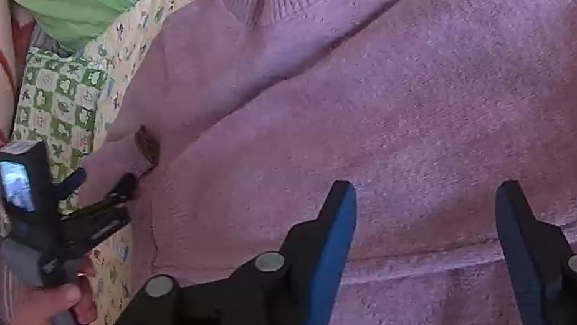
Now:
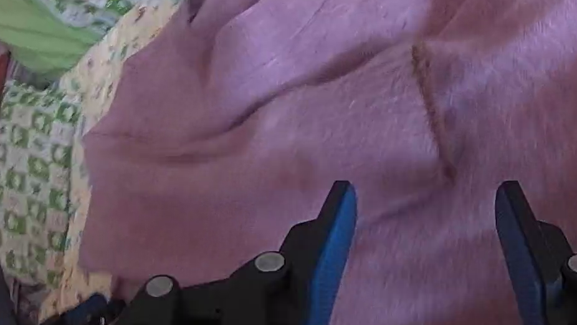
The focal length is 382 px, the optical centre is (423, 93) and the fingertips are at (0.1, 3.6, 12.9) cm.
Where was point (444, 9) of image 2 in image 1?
out of view
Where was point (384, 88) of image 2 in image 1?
[419, 17]
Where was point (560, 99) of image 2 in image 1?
[559, 19]
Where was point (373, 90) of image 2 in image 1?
[410, 19]
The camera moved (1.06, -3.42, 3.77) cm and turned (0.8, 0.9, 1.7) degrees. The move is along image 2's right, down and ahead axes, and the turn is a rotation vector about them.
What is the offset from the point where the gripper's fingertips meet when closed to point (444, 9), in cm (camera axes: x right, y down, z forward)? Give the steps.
Same point in image 1: out of view, so can't triangulate
Depth ≈ 15.6 cm
Right of the camera = (x − centre x) × depth / focal length = (444 − 423) × 15.6 / 382 = 0.9 cm
Down from the camera = (y − centre y) × depth / focal length = (9 − 93) × 15.6 / 382 = -3.4 cm
From the fingertips = (right, down, depth) − fingertips = (0.9, -3.4, 15.6) − (0.1, 3.6, 12.9) = (0.8, -7.0, 2.7) cm
Is that point where the fingertips would close? no
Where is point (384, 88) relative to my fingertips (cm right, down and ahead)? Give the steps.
Same point in image 1: (419, 17)
Lens distortion: small
Corrected for the turn = (419, 17) rotated by (-0.8, -0.9, -1.7) degrees = (411, 23)
Shift in y = 23 − 88 = -65 px
Pixels from centre = 23 − 93 = -70 px
Depth = (focal length × move down − pixels from centre × move ahead) / shift = (382 × (-3.42) − (-70) × 3.77) / (-65) = (-1306.44 − (-263.9)) / (-65) = -1042.54 / (-65) = 16.0 cm
Right of the camera = (x − centre x) × depth / focal length = (384 − 423) × 16.0 / 382 = -1.6 cm
Down from the camera = (y − centre y) × depth / focal length = (88 − 93) × 16.0 / 382 = -0.2 cm
From the fingertips = (right, down, depth) − fingertips = (-1.6, -0.2, 16.0) − (0.1, 3.6, 12.9) = (-1.7, -3.8, 3.1) cm
Is that point where the fingertips would close? no
